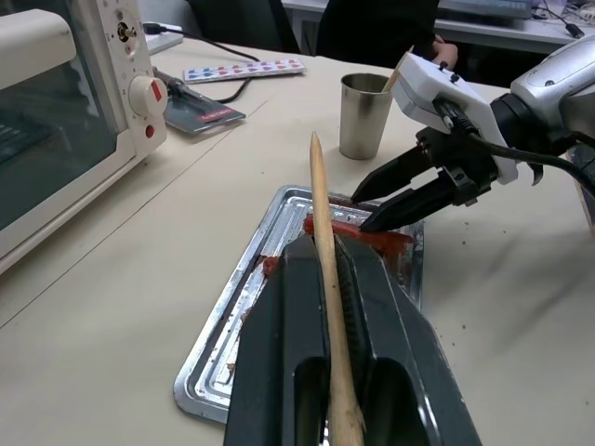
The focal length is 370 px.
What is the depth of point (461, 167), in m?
0.26
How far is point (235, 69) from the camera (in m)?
0.66
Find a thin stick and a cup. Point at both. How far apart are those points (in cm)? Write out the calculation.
Thin stick: at (346, 418), depth ≈ 6.2 cm
Cup: at (364, 102), depth ≈ 41.1 cm
Offset in the image plane ≈ 18.5 cm
Depth offset = 41.1 - 6.2 = 34.9 cm
Total distance = √(offset in the image plane² + depth offset²) = √(18.5² + 34.9²) = 39.5 cm
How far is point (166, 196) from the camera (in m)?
0.40
